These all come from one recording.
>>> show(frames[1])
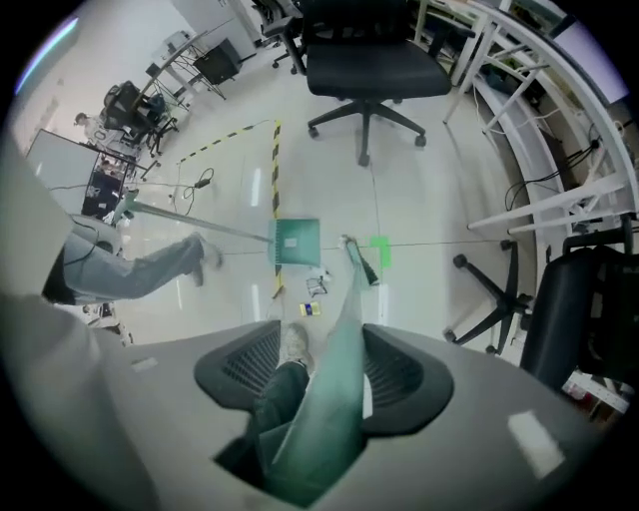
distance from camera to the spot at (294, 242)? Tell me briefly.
I'd say 775 mm.
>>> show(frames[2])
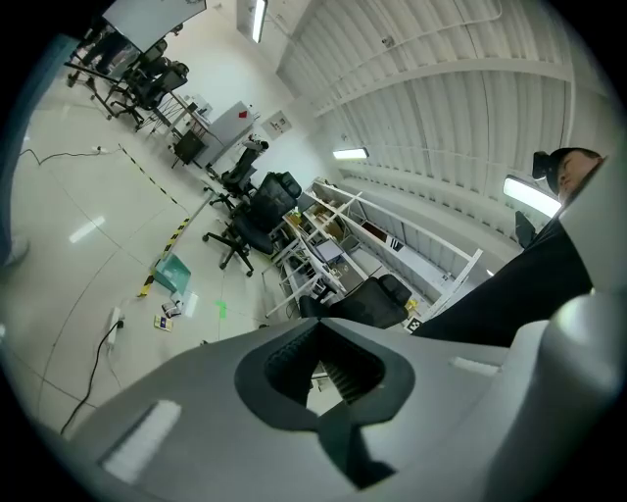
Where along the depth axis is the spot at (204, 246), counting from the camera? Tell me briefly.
About 1276 mm.
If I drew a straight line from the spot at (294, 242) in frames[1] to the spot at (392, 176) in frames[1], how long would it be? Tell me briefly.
That's roughly 626 mm.
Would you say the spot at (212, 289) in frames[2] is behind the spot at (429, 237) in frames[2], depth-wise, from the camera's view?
No
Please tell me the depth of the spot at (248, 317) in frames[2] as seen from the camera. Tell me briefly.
Around 1166 mm.
